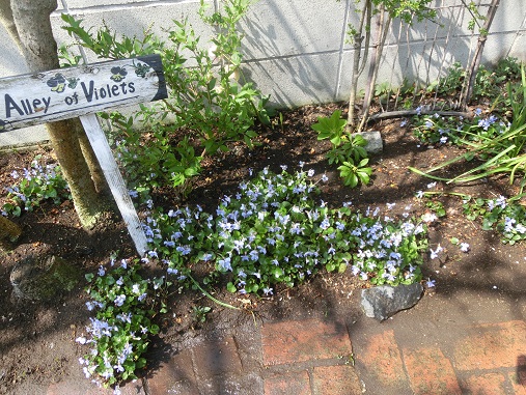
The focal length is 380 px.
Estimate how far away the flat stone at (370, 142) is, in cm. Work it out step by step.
Endpoints: (354, 133), (380, 134)
Actual size ≈ 8.8 cm
Size in pixels = √((380 − 354)² + (134 − 133)²) = 26 px
Distance from the camera = focal length × actual size ÷ size in pixels = 380 × 8.8 ÷ 26 = 128.6 cm
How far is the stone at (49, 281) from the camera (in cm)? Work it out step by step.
Endpoints: (9, 279), (80, 274)
Actual size ≈ 18.2 cm
Size in pixels = √((80 − 9)² + (279 − 274)²) = 71 px
Distance from the camera = focal length × actual size ÷ size in pixels = 380 × 18.2 ÷ 71 = 97.4 cm
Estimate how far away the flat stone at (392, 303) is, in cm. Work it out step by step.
Endpoints: (360, 300), (423, 293)
Actual size ≈ 15.6 cm
Size in pixels = √((423 − 360)² + (300 − 293)²) = 63 px
Distance from the camera = focal length × actual size ÷ size in pixels = 380 × 15.6 ÷ 63 = 94.1 cm
